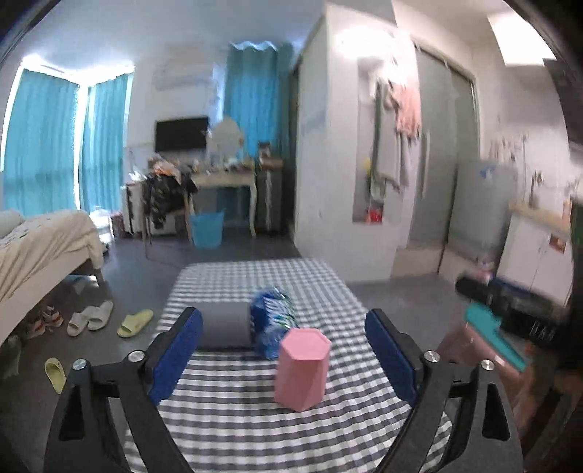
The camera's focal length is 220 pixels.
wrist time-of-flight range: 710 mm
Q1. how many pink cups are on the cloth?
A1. just one

Q2. Quick one: depth of the grey cup located at (223, 325)? I need it in cm. Round it. Number only.
A2. 30

Q3. How far are the spot located at (272, 325) and the pink hexagonal cup located at (302, 370) from each other? I need it in cm. Round it. Number only.
A3. 9

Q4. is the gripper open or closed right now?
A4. it's open

Q5. Which one's further back, the pink hexagonal cup located at (302, 370) or the spot located at (272, 325)?
A5. spot located at (272, 325)

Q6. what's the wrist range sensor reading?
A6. The wrist range sensor reads 710 mm.

Q7. Tell me if the surface at (423, 168) is beyond 300 cm from the camera. (yes/no)
A7. No

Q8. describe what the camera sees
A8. A gripper's two dark jaws reach toward a few cups on a striped and checked cloth, with a room with blue curtains, a bed and a desk behind.

